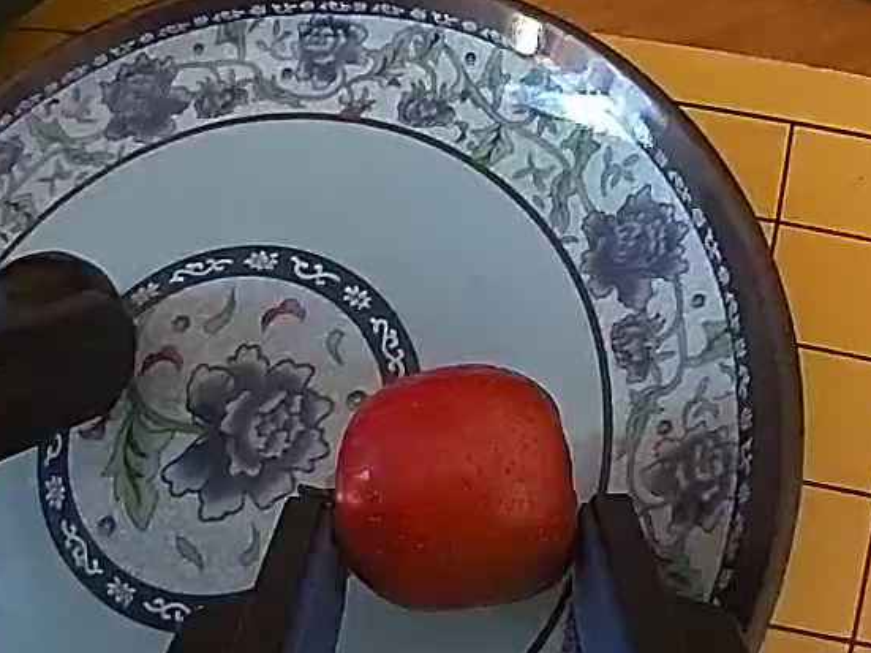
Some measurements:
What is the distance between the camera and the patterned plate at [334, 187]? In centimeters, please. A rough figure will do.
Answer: I'd estimate 17cm.
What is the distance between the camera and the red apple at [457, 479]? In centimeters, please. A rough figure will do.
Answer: I'd estimate 10cm.
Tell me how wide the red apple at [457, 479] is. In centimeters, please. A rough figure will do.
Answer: That'd be about 3cm.
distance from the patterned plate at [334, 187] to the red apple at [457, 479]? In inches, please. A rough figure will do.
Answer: That's roughly 3in.
